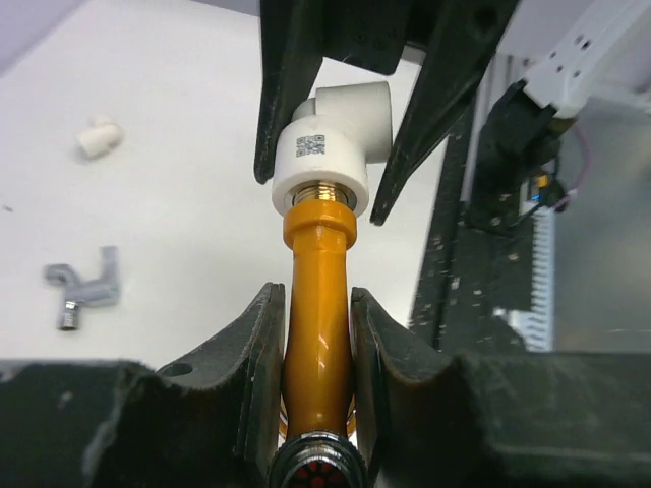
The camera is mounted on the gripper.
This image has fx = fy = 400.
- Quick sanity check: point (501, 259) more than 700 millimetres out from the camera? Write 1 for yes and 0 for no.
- 0
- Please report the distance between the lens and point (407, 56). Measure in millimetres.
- 190 millimetres
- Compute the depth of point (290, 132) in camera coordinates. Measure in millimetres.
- 155 millimetres
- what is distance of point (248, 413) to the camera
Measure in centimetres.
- 7.3 centimetres
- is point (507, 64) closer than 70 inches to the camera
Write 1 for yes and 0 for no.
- 1
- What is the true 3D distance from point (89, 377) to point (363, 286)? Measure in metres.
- 0.454 metres
